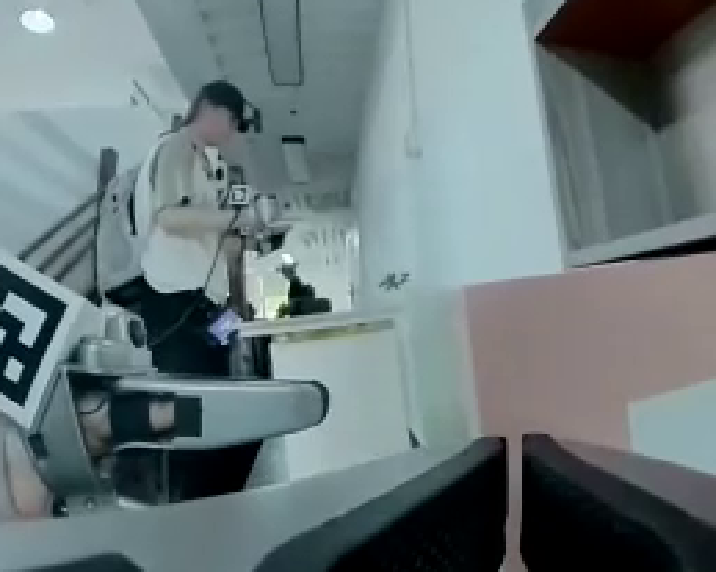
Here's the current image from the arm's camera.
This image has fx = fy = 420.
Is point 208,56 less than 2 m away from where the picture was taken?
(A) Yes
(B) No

B

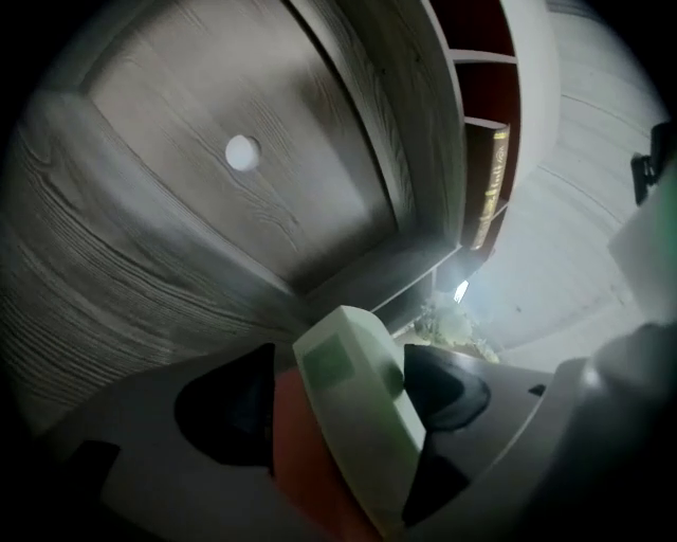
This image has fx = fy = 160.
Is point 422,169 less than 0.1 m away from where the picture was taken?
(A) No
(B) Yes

A

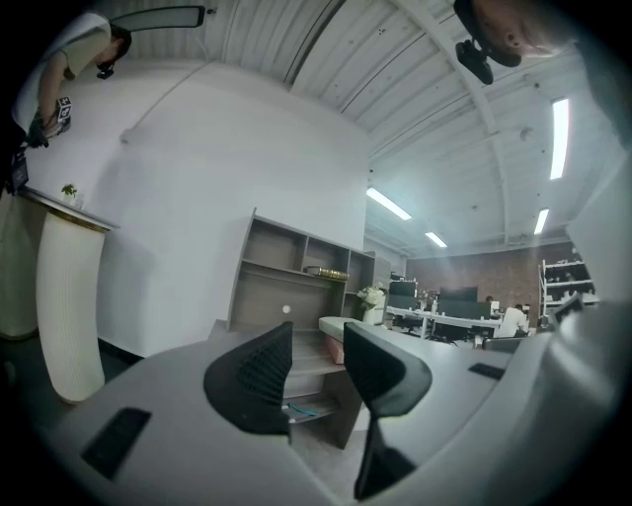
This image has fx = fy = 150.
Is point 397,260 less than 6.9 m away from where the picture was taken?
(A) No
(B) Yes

B

